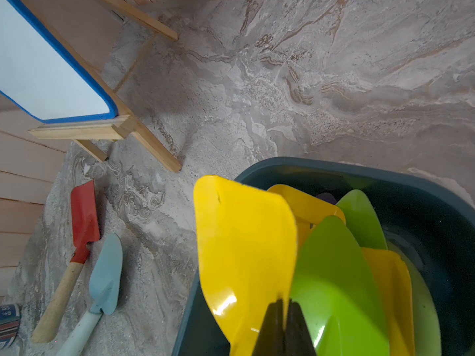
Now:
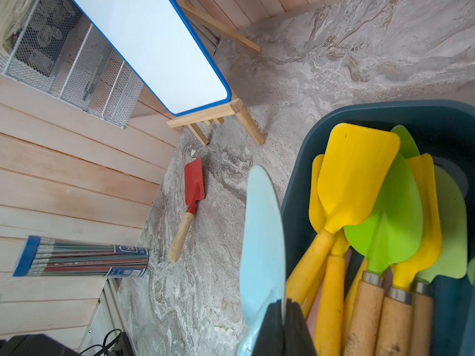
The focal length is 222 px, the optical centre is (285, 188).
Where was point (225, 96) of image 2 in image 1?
[107, 110]
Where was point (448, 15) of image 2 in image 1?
[406, 34]
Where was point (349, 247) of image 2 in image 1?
hidden
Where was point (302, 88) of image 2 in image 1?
[230, 100]
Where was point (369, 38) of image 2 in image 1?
[312, 46]
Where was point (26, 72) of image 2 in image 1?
out of view
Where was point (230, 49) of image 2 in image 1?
[138, 29]
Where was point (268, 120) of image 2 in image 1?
[187, 138]
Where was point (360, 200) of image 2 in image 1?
hidden
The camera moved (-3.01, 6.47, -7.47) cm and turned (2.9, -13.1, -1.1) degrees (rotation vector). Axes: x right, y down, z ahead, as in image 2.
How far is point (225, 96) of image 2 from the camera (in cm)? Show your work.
Match in image 1: (107, 110)
Lens distortion: small, but non-square pixels can throw off triangulation
Depth ≈ 32.6 cm
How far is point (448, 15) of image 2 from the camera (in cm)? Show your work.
Match in image 1: (406, 34)
Lens distortion: small, but non-square pixels can throw off triangulation
Depth ≈ 25.1 cm
